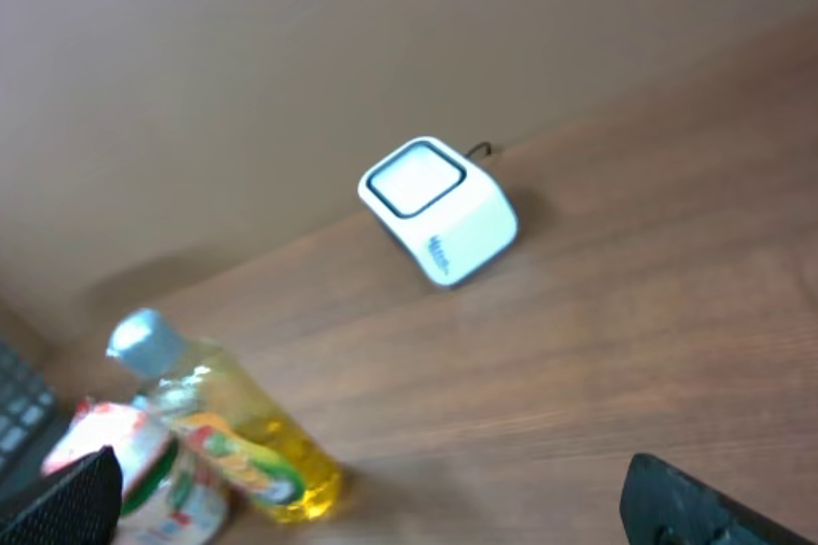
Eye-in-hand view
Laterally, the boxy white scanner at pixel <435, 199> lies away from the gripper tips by 5.1cm to the right.
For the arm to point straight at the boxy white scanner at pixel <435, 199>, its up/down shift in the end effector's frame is 4.2cm down.
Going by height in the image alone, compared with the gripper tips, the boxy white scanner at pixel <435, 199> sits higher.
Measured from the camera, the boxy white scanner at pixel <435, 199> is 43.4cm away.
